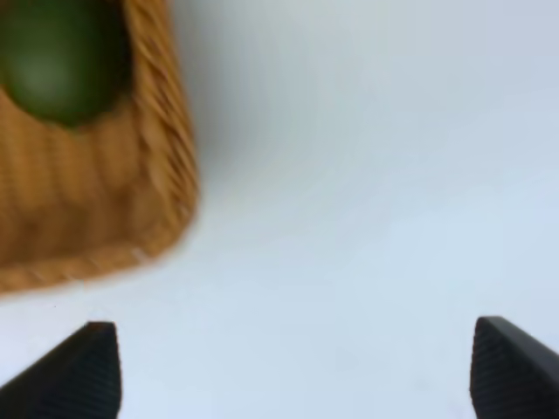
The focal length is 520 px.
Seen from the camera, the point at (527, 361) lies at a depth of 95mm.
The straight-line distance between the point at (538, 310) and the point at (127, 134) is 256mm.
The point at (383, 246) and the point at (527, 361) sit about 214mm from each other.
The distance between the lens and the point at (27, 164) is 283mm.
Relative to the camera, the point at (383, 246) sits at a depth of 308mm.
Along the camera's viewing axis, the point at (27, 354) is 323mm out.
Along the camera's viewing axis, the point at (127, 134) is 280mm out.
